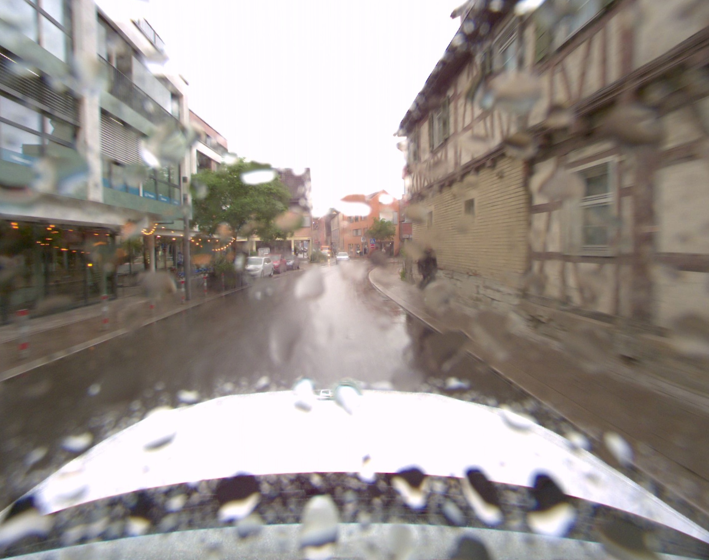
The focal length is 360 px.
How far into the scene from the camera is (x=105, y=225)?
1079 centimetres

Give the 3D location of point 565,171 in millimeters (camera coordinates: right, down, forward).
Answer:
(3322, -1721, 5935)

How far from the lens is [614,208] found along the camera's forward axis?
5.05 meters

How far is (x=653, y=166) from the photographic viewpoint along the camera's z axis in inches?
174

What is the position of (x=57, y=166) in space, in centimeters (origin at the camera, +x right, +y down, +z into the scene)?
(-743, -278, 823)

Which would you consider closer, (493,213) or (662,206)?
(662,206)

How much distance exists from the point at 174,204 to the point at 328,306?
30.5 feet

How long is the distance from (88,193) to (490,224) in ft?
34.1

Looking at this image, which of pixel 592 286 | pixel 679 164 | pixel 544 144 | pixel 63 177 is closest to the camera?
pixel 679 164

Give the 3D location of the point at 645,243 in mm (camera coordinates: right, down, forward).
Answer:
(3426, -438, 4573)

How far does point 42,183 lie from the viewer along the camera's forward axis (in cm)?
753

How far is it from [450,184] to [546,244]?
4862 mm

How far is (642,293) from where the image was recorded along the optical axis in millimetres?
4640

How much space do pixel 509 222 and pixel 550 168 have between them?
1.49 m

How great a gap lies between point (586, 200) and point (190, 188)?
15756 millimetres

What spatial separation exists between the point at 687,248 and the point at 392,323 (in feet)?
16.3

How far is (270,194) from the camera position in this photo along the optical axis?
729 inches

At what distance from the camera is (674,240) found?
422 centimetres

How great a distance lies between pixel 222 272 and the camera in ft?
54.4

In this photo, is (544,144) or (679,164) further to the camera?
(544,144)

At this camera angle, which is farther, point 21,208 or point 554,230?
point 21,208

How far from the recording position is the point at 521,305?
282 inches

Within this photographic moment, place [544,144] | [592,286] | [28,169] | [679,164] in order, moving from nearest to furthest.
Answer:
[679,164], [592,286], [544,144], [28,169]
